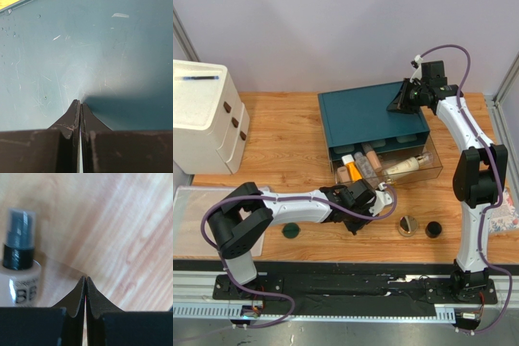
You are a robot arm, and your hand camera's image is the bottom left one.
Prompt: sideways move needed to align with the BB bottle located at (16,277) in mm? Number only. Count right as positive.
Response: -52

